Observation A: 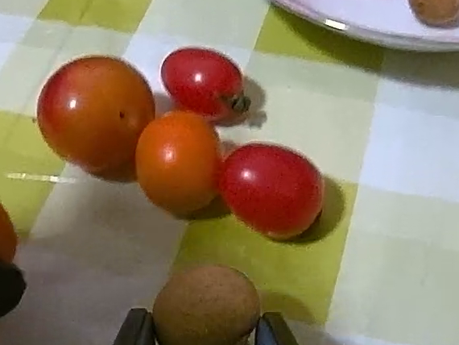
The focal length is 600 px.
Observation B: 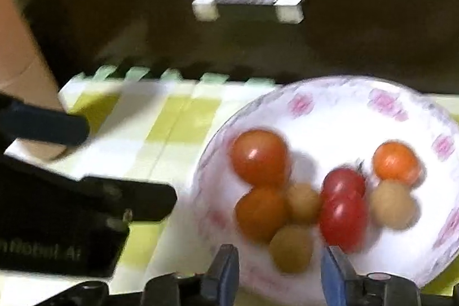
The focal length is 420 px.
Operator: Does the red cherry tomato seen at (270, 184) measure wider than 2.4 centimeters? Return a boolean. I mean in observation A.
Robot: true
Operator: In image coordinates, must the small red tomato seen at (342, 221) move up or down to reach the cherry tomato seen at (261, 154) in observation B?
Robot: up
